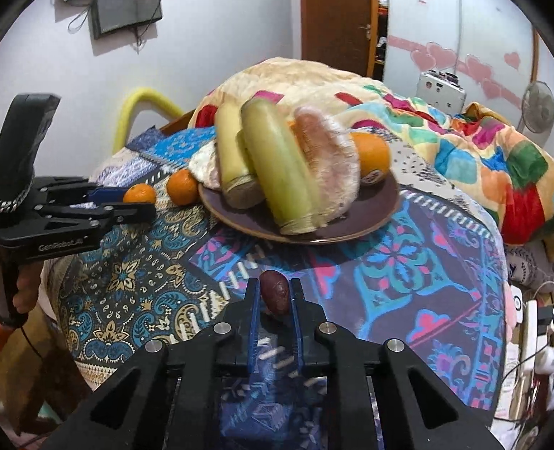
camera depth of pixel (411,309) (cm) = 12.7
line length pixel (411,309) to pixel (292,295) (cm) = 9.4
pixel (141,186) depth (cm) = 18.2
